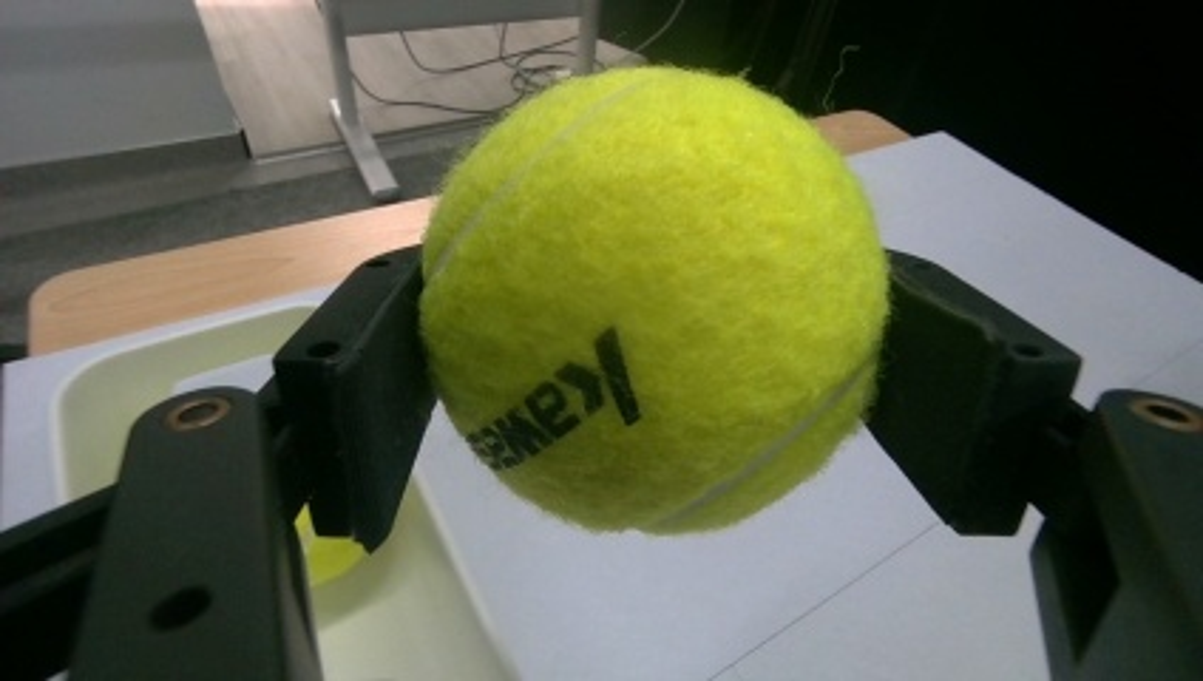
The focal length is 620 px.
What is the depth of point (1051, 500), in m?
0.08
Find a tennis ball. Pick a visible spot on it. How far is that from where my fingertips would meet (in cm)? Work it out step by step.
Where the fingertips would meet: at (628, 313), depth: about 10.8 cm
Tennis ball: at (653, 256), depth: about 7.4 cm
Ahead = object depth - fingertip depth = 7.4 - 10.8 = -3.4 cm
Right of the fingertips: about 0.2 cm
Down from the fingertips: about -0.5 cm
Total distance = sqrt(ahead^2 + right^2 + down^2) = sqrt((-3.4)^2 + 0.2^2 + (-0.5)^2) = 3.4 cm
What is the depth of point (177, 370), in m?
0.24
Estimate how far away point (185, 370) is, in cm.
24.0
